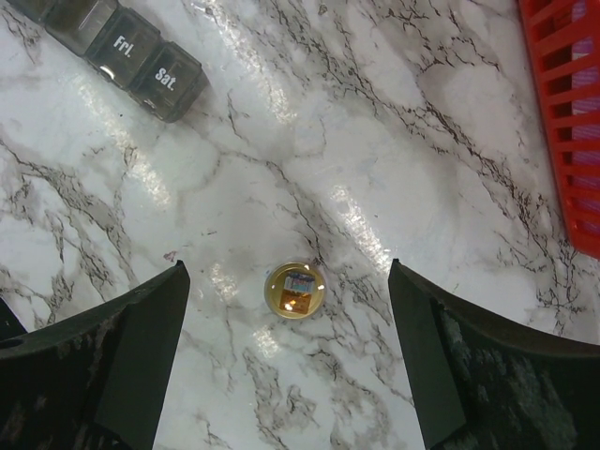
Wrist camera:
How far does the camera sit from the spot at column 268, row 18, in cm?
22.7 cm
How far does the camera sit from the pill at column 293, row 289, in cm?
23.1 cm
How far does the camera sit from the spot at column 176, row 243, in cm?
23.9 cm
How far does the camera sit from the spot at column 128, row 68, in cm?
20.5 cm
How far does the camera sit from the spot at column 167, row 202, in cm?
23.6 cm
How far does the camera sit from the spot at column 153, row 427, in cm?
11.4 cm
